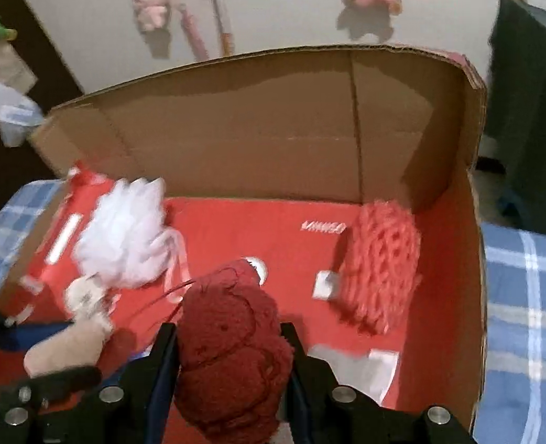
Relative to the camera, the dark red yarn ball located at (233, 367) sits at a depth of 0.085 m.
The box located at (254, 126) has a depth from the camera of 0.232 m.
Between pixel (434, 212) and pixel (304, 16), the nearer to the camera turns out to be pixel (434, 212).
